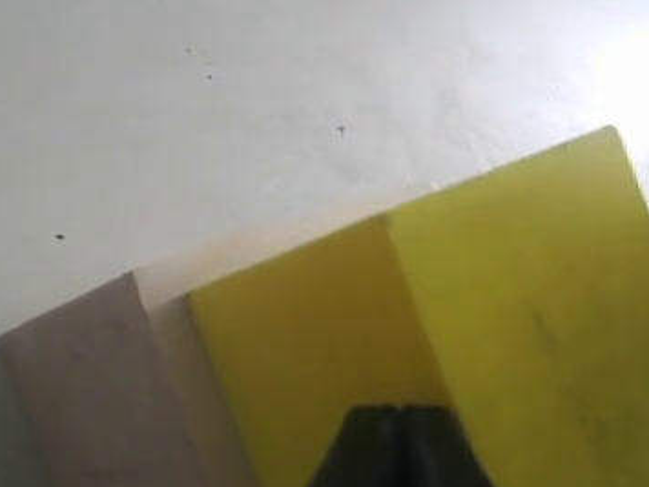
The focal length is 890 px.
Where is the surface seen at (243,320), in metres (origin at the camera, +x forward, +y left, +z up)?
(0.150, 0.013, -0.013)

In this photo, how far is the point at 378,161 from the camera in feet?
1.004

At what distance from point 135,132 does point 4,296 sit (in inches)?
2.30

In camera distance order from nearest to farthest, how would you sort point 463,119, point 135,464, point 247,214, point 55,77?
point 135,464 → point 55,77 → point 247,214 → point 463,119

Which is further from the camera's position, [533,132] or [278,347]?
[533,132]

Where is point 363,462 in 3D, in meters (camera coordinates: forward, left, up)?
(0.099, -0.004, -0.024)

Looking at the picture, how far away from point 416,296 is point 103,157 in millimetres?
153

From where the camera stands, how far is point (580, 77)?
0.386 metres

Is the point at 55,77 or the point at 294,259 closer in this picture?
the point at 294,259

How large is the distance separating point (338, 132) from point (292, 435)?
16.6 cm

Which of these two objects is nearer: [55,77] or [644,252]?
[644,252]

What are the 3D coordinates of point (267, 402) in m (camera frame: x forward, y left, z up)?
(0.151, 0.009, -0.026)

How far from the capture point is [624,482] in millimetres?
131

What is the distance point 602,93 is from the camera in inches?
15.43

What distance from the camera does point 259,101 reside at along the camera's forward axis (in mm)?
283

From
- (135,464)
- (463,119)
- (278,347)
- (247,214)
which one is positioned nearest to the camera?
(278,347)

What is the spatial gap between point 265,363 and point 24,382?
0.299 feet

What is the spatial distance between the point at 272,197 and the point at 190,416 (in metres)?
0.127

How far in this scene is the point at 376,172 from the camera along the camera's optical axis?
0.999 feet

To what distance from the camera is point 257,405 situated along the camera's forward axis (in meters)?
0.153

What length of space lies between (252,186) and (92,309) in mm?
105

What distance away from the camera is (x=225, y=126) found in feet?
0.898

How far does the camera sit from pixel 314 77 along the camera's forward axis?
0.977 feet
